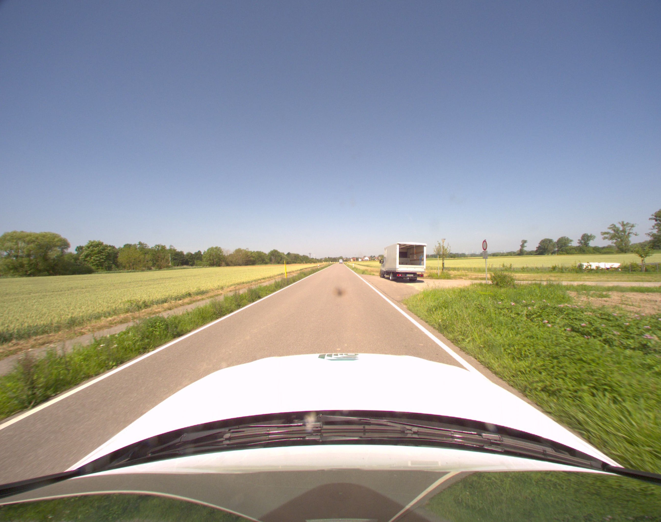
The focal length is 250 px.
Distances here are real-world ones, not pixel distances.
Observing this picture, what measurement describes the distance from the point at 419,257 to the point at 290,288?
9.99 metres

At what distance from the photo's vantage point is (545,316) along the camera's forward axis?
5.73m

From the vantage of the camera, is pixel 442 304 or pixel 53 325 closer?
pixel 442 304

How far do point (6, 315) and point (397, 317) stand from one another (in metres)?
14.6

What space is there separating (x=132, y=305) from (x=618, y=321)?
1633 cm

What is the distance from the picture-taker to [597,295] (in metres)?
11.0

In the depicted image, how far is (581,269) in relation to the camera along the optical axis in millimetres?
27516

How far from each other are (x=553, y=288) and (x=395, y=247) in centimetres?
908

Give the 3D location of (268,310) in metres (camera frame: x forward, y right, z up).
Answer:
(8.13, -2.20, -1.66)

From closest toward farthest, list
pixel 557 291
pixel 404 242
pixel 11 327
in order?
pixel 11 327 → pixel 557 291 → pixel 404 242

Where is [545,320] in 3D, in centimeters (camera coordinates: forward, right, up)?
(576, 490, -141)

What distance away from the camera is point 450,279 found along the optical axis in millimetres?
20492

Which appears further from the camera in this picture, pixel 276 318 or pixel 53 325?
pixel 53 325

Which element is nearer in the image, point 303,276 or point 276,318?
point 276,318

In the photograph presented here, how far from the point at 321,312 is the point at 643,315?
8.45 metres

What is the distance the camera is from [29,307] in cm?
1174

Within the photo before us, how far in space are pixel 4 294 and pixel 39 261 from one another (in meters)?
81.4

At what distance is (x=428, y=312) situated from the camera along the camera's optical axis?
6.54m

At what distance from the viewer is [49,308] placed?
36.7 feet

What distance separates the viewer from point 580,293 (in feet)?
37.6

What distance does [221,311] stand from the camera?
789 centimetres

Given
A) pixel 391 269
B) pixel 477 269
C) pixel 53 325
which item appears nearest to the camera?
pixel 53 325

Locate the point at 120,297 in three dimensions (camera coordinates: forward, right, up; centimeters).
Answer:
(1463, -1271, -221)
